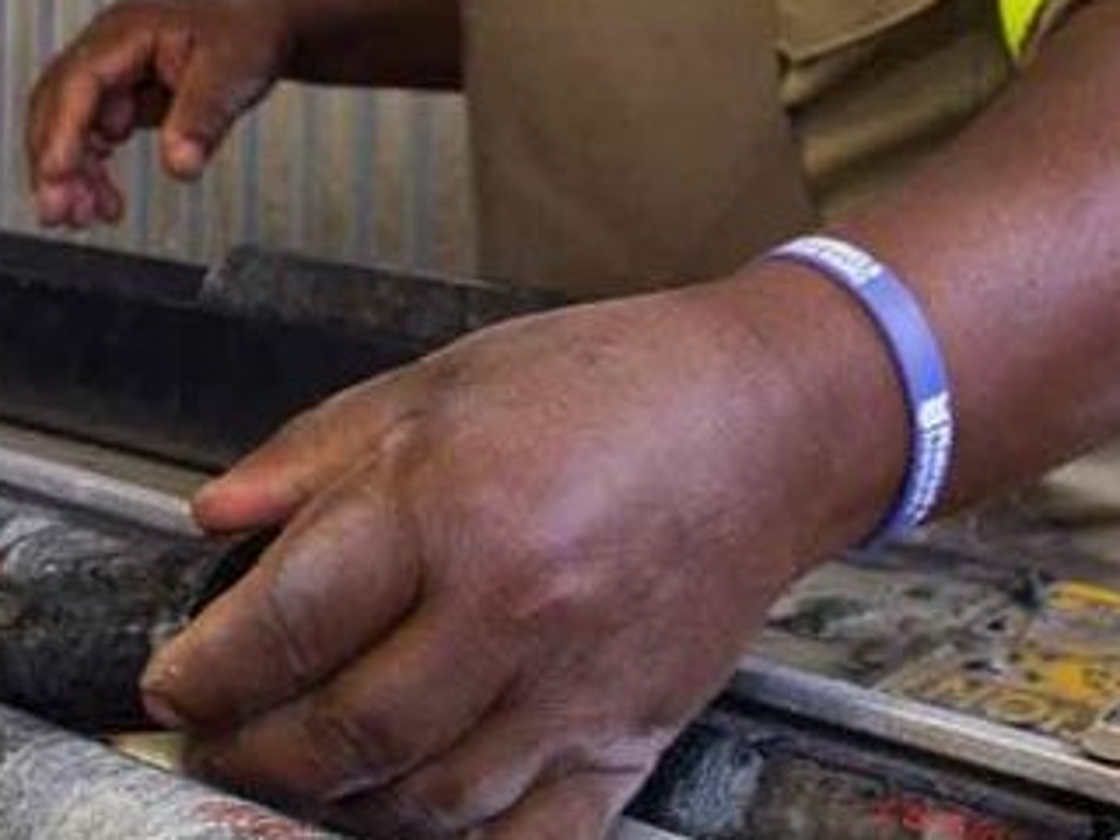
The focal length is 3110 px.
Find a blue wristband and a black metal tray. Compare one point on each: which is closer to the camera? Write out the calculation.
Blue wristband: pixel (908, 365), depth ≈ 76.5 cm
Black metal tray: pixel (96, 327), depth ≈ 107.0 cm
Compare the depths: 76.5 < 107.0
Closer to the camera: blue wristband
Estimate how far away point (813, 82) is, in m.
1.158
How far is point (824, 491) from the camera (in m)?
0.753
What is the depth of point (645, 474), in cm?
72.7
